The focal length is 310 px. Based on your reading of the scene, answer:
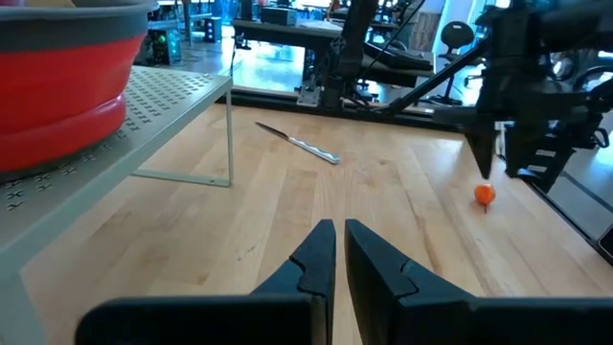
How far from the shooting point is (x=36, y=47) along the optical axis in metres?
0.119

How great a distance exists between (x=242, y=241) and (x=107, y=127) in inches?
8.11

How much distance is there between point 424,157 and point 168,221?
473mm

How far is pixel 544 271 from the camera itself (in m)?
0.361

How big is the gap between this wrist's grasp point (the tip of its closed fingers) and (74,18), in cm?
13.5

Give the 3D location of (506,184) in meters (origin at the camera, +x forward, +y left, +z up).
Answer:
(0.547, -0.351, -0.016)

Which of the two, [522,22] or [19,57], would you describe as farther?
[522,22]

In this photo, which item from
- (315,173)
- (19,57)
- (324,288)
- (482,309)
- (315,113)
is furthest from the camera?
(315,113)

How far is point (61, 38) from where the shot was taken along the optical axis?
0.125 meters

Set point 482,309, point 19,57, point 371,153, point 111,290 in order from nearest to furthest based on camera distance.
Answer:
point 482,309, point 19,57, point 111,290, point 371,153

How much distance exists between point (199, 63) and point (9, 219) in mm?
5159

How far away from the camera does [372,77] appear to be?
1131 mm

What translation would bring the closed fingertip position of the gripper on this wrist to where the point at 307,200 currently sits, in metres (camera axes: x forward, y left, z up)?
(0.331, 0.011, -0.017)

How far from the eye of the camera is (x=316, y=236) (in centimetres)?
8.9

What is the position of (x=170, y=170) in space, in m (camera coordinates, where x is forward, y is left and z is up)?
(0.473, 0.213, 0.008)

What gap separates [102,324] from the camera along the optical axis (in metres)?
0.036

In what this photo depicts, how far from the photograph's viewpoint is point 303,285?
62 mm

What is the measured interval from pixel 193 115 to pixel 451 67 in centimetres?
63.0

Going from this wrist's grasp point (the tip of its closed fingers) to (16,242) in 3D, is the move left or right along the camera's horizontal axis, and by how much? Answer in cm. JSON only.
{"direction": "left", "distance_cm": 12.7}

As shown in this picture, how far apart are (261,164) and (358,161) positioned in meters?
0.176

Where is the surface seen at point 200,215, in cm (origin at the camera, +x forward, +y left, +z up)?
(39.0, 13.6, -5.0)

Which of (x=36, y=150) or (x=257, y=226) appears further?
(x=257, y=226)

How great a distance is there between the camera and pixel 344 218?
0.413 meters

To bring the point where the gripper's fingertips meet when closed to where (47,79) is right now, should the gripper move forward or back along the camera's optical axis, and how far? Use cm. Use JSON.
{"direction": "forward", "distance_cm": 2.1}

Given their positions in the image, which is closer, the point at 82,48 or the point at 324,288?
the point at 324,288

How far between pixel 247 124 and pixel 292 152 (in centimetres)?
15.9

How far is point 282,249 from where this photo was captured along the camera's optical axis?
0.352m
